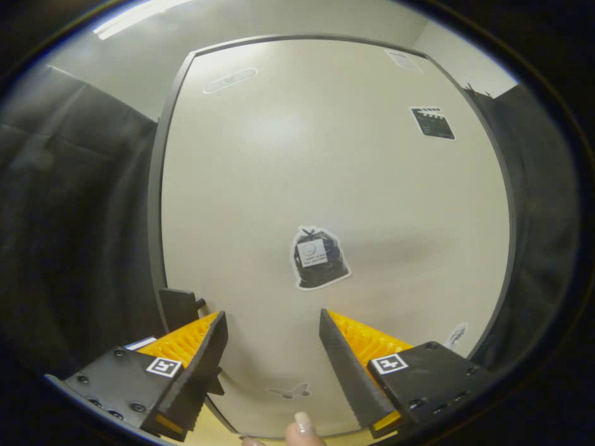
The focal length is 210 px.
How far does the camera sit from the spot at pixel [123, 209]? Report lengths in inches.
Around 21.5 inches.
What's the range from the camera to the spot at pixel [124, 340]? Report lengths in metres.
It's 0.425 metres away.
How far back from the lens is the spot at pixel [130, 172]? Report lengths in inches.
That's 22.5 inches.
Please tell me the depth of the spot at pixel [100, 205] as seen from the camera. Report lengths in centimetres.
45.7 centimetres, roughly.
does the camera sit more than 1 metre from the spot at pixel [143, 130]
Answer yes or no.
no
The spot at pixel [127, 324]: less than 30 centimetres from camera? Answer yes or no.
no
